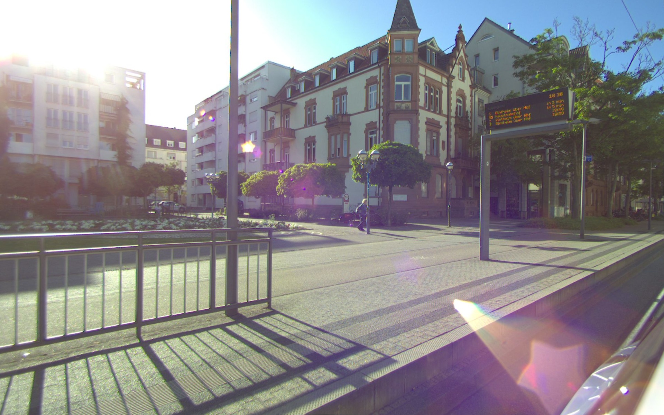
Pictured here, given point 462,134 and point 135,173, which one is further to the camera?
point 462,134

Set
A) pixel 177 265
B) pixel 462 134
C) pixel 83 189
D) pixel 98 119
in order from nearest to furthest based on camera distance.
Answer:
1. pixel 177 265
2. pixel 462 134
3. pixel 83 189
4. pixel 98 119

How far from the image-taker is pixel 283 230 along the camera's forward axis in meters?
16.7

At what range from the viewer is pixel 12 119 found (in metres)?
38.3

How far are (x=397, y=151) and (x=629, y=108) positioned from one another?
36.4ft

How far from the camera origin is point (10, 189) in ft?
80.5

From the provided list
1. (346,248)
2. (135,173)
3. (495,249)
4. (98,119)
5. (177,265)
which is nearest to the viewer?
(177,265)

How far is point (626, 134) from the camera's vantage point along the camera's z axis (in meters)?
25.1

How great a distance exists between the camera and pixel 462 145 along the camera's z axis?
35.2m

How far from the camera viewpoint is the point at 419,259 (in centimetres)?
781

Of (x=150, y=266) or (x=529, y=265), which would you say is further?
(x=150, y=266)

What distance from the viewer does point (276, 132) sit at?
1575 inches

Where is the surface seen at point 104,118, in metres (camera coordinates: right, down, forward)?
(-29.51, -10.78, 45.45)

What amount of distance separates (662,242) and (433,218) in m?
16.7

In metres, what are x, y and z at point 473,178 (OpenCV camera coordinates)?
(15.53, -2.57, 36.48)

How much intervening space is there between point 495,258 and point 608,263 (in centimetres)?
204

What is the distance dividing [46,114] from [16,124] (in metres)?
2.92

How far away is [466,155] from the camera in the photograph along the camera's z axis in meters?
35.2

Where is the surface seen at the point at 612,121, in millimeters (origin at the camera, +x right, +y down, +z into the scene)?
(16333, -4513, 19701)

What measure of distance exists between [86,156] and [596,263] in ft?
165

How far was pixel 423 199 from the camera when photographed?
30.7 meters

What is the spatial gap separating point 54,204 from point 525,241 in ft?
100
